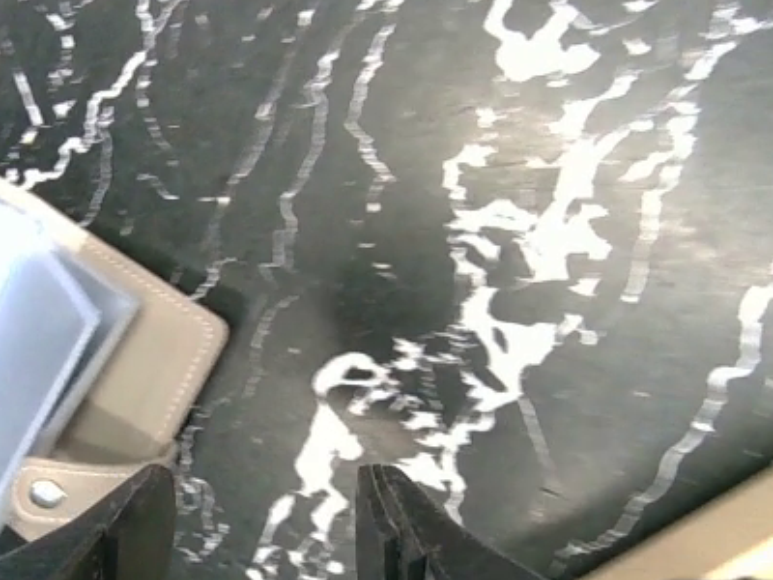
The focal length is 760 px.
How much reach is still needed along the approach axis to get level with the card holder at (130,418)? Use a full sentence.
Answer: The approach-axis offset between the TCP and the card holder at (130,418) is 0.071 m.
